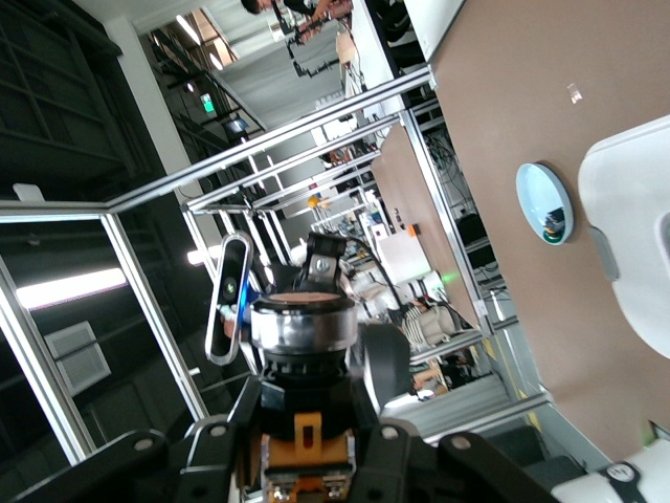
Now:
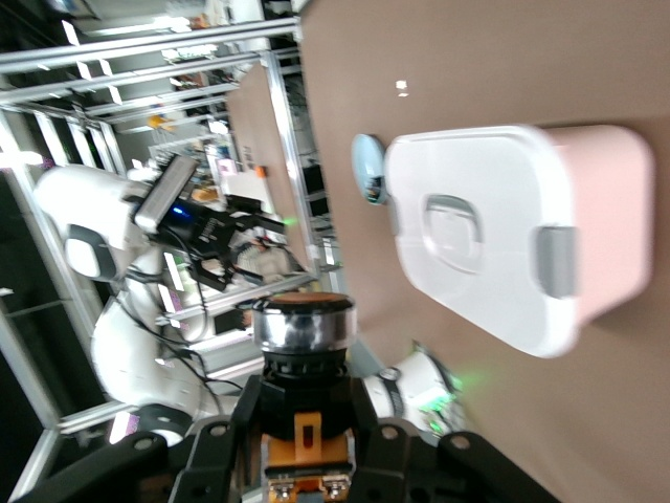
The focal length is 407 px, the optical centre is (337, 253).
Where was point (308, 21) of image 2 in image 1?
[440, 65]
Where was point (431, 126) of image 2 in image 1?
[632, 126]
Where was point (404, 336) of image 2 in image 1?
[633, 415]
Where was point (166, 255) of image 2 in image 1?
hidden
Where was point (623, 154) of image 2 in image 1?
out of view
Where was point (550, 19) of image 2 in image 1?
out of view
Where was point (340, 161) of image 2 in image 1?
[502, 202]
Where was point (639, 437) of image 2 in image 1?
out of view
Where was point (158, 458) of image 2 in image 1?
on the gripper
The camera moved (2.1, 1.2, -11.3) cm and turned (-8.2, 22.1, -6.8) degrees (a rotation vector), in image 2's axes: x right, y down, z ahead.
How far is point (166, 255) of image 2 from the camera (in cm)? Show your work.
Same point in image 1: hidden, so can't triangulate
Depth ≈ 54.6 cm
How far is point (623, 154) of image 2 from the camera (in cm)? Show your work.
Same point in image 1: out of view, so can't triangulate
Depth ≈ 38.2 cm
